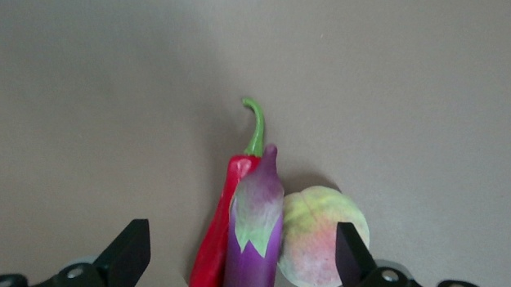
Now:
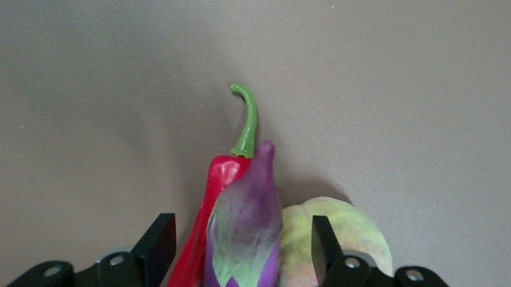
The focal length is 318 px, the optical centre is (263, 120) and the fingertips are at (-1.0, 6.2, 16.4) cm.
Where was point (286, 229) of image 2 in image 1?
[288, 209]
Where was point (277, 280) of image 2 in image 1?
[281, 246]
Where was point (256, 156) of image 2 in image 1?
[264, 155]
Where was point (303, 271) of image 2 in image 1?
[300, 238]
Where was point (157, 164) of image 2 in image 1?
[185, 162]
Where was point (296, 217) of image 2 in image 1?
[295, 200]
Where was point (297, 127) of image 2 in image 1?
[295, 131]
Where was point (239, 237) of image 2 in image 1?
[253, 211]
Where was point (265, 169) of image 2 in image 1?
[270, 164]
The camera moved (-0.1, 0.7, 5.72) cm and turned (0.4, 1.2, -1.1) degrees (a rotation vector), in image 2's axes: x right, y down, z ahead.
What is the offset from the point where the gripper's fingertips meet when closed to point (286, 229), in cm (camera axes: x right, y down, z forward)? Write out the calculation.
Match in image 1: (288, 209)
Lens distortion: small
With the camera's turn undone = (288, 209) rotated by (-0.4, -1.2, 1.1) degrees = (280, 212)
Parallax in y = 212 − 229 = -17 px
Pixels from centre = 212 − 120 = 92 px
Depth = (focal length × move down − pixels from centre × move ahead) / parallax = (318 × 0.7 − 92 × 5.72) / (-17) = (222.6 − 526.24) / (-17) = -303.64 / (-17) = 17.9 cm
Right of the camera = (x − centre x) × depth / focal length = (286 − 263) × 17.9 / 318 = 1.3 cm
Down from the camera = (y − centre y) × depth / focal length = (229 − 120) × 17.9 / 318 = 6.1 cm
Offset = (right, down, depth) − fingertips = (1.3, 6.1, 17.9) − (-1.0, 6.2, 16.4) = (2.3, -0.1, 1.5) cm
Between the fingers? maybe
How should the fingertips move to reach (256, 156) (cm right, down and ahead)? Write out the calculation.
Match in image 1: (264, 155)
Lens distortion: small
With the camera's turn undone = (264, 155) rotated by (-0.4, -1.2, 1.1) degrees = (257, 157)
Parallax in x = 257 − 256 = 1 px, too small to triangulate
Estimated depth ≈ 17.7 cm
Right of the camera = (x − centre x) × depth / focal length = (256 − 263) × 17.7 / 318 = -0.4 cm
Down from the camera = (y − centre y) × depth / focal length = (156 − 120) × 17.7 / 318 = 2.0 cm
Offset = (right, down, depth) − fingertips = (-0.4, 2.0, 17.7) − (-1.0, 6.2, 16.4) = (0.6, -4.2, 1.3) cm
Between the fingers? no
